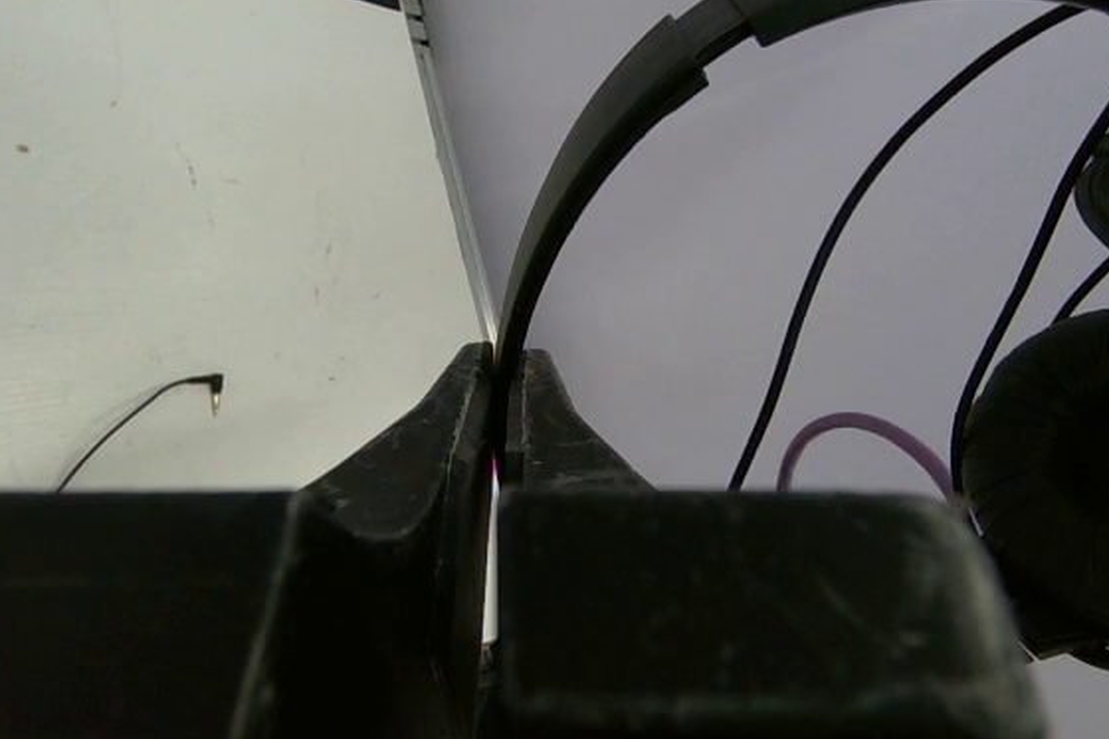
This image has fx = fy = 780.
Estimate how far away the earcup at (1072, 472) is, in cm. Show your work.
Real span ≈ 6.4 cm
Opposite edges: (1072, 317), (1072, 623)
Span in the image = 623 − 317 = 306 px
Distance from the camera = focal length × real span ÷ span in the image = 780 × 6.4 ÷ 306 = 16.3 cm
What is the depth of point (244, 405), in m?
0.562
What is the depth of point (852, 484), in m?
0.659
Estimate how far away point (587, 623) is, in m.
0.032
